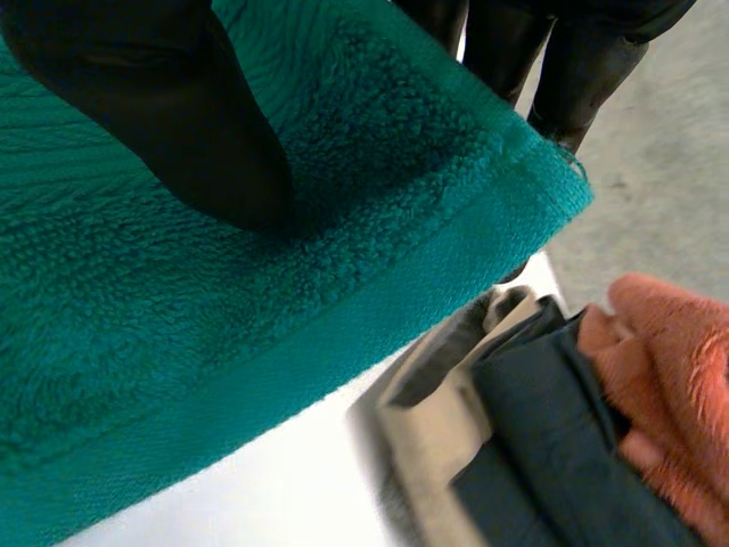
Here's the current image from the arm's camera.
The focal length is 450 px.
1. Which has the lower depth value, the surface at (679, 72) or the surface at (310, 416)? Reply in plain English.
Of the surface at (679, 72) and the surface at (310, 416), nearest the camera position is the surface at (310, 416).
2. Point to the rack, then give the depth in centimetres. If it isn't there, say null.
null
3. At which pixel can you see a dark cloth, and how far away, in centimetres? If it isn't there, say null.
(558, 456), 17.9 cm
